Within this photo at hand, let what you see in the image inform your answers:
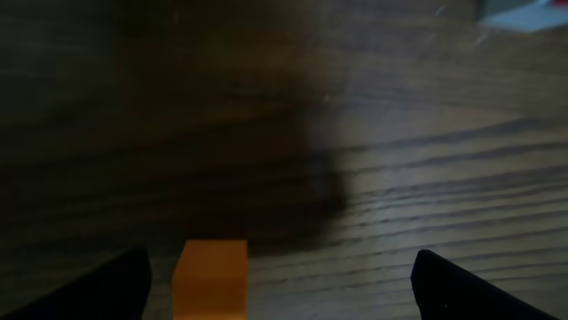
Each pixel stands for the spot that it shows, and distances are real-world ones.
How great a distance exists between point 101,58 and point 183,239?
77mm

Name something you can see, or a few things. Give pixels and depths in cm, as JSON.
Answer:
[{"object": "orange cube", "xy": [210, 276], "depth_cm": 9.9}]

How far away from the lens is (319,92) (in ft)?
0.38

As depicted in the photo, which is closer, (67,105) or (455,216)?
(67,105)

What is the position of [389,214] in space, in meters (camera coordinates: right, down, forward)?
(0.051, 0.025, 0.131)

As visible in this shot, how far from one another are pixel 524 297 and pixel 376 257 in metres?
0.09

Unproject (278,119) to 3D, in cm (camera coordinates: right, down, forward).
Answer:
(0.0, -1.7, 11.7)

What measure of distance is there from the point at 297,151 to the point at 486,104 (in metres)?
0.09

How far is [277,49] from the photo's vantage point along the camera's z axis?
11.2 cm

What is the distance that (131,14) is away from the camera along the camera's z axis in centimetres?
10.4

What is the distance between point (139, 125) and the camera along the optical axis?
0.11 meters

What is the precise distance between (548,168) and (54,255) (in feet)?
0.74

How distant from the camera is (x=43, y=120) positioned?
10.7 cm

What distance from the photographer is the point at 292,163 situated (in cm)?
12.1

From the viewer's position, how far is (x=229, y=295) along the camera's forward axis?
9.8 cm

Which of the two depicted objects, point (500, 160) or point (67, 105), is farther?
point (500, 160)

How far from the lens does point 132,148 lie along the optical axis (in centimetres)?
11.3
